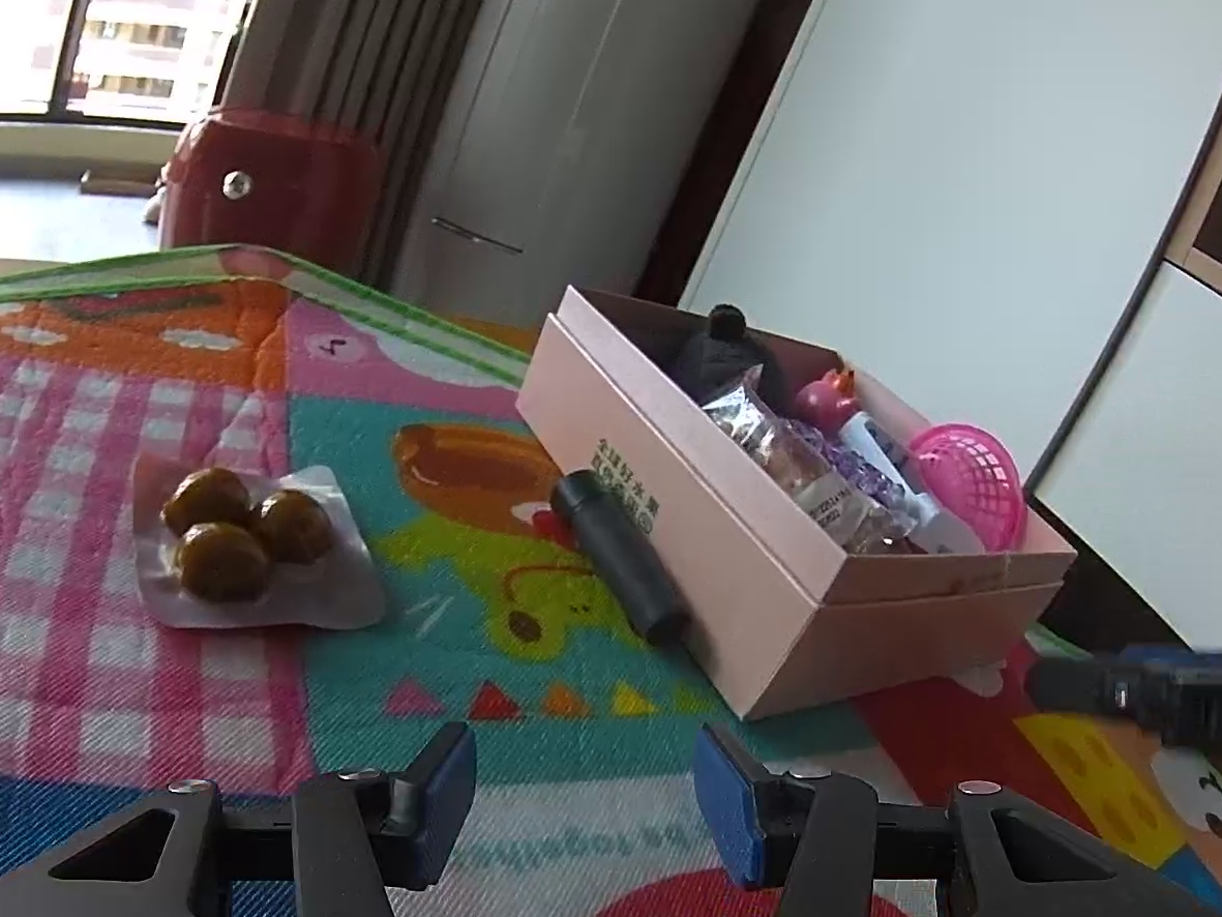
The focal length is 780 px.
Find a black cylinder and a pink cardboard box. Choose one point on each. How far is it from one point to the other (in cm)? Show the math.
Black cylinder: pixel (619, 554), depth ≈ 27.6 cm
Pink cardboard box: pixel (716, 531), depth ≈ 25.7 cm
Difference across the image ≈ 3.2 cm
Depth difference = 27.6 - 25.7 = 1.9 cm
Distance = √(difference across the image² + depth difference²) = √(3.2² + 1.9²) = 3.7 cm
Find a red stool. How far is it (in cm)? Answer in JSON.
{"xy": [269, 174], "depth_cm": 71.8}
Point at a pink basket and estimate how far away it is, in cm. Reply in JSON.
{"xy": [969, 479], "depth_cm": 34.8}
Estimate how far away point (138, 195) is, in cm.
205.3
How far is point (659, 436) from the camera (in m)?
0.280
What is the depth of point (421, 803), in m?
0.104
